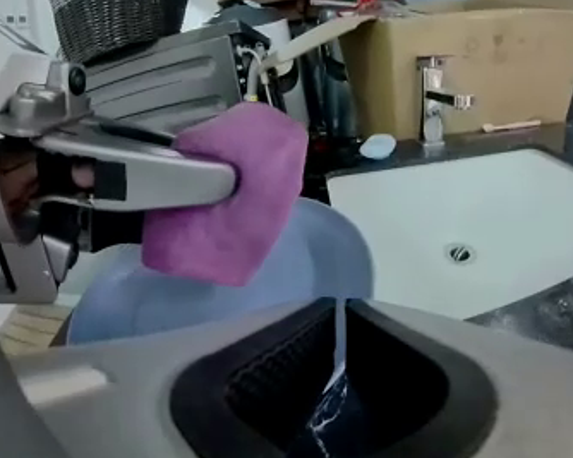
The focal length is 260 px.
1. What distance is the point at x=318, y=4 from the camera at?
The distance from the camera to the point at x=318, y=4 is 80.2 centimetres.
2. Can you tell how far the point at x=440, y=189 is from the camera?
The point at x=440, y=189 is at a depth of 32.8 centimetres.
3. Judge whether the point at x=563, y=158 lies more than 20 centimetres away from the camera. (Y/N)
Y
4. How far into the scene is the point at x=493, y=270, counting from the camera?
From the look of it, the point at x=493, y=270 is 19.7 centimetres from the camera.
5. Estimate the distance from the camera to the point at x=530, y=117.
From where the picture was taken, the point at x=530, y=117 is about 40.0 centimetres away.
